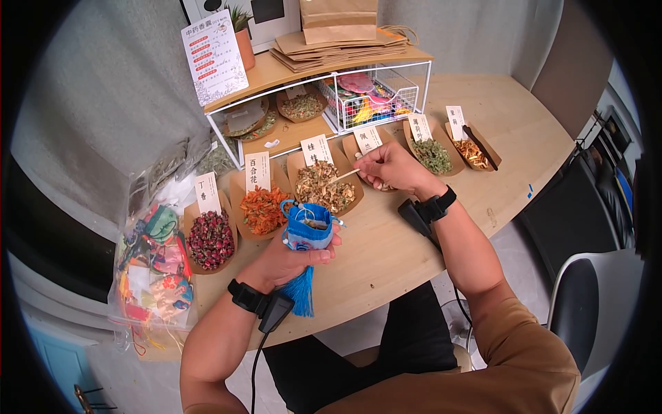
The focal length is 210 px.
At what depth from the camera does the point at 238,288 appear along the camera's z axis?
0.278 m

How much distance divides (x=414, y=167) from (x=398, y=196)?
0.365ft

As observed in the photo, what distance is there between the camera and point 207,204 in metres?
0.399

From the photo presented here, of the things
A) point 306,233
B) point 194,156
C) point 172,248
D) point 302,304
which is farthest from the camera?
point 194,156

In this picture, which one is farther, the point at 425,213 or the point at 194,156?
the point at 194,156

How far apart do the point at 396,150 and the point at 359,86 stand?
0.275 meters

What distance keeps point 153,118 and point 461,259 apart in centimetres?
77.1

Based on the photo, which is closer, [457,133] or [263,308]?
[263,308]

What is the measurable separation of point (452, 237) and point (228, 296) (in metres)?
0.356

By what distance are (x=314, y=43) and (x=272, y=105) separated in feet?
0.797

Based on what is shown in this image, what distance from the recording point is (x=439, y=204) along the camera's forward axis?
0.291m

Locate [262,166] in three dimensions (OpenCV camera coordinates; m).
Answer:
(-0.138, -0.083, 0.428)

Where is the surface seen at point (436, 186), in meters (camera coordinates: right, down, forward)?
(0.162, -0.029, 0.287)

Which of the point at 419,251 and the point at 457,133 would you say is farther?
the point at 457,133

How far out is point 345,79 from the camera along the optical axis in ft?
1.604

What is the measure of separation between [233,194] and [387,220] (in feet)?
1.010

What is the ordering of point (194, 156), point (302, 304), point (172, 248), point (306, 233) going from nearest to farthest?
1. point (306, 233)
2. point (302, 304)
3. point (172, 248)
4. point (194, 156)

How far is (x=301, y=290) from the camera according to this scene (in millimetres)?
330

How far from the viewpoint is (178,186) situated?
0.435m

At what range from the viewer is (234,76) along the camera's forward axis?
0.302 metres

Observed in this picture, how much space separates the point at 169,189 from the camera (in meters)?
0.437

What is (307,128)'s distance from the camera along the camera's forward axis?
48.1cm

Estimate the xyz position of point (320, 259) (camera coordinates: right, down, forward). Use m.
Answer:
(-0.010, 0.075, 0.291)
